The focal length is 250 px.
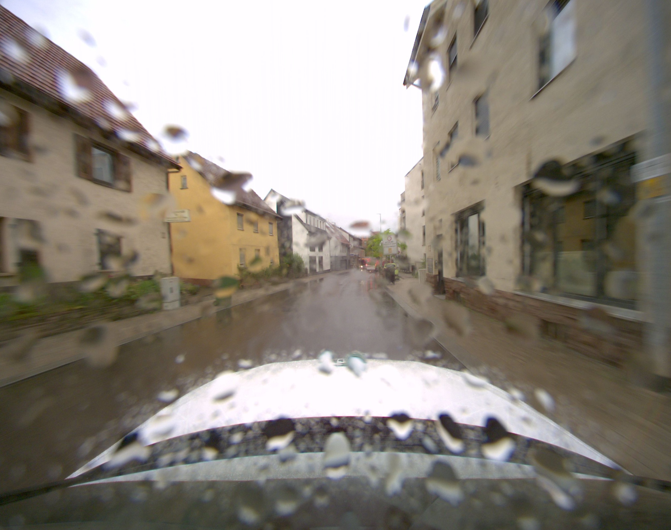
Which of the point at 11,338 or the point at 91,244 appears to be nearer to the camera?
the point at 11,338

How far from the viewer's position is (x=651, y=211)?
9.06 feet

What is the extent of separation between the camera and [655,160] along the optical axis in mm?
2707

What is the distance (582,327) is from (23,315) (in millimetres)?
10663

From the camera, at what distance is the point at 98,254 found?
775 centimetres

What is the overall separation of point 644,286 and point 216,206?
693 inches

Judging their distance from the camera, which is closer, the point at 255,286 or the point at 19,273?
the point at 19,273

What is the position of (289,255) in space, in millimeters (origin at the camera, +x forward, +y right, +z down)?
(28193, -5711, -890)

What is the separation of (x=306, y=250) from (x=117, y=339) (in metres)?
26.4

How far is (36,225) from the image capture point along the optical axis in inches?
246

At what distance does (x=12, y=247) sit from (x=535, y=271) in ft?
39.3

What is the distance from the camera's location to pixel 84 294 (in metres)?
6.72

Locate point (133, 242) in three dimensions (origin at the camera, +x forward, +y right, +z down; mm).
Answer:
(9009, -7417, -751)

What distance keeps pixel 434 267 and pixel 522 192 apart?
5.95 m

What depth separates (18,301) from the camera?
5.33 metres

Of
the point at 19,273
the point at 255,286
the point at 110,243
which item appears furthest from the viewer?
the point at 255,286

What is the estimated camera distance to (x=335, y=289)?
599 inches

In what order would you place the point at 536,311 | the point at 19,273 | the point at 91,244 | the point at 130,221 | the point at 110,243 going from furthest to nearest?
the point at 130,221, the point at 110,243, the point at 91,244, the point at 19,273, the point at 536,311

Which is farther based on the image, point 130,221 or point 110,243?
point 130,221

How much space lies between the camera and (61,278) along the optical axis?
673cm

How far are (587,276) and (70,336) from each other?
10.4 metres

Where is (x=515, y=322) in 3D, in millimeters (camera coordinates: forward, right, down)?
(5526, 3858, 1277)

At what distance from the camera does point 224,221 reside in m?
16.4
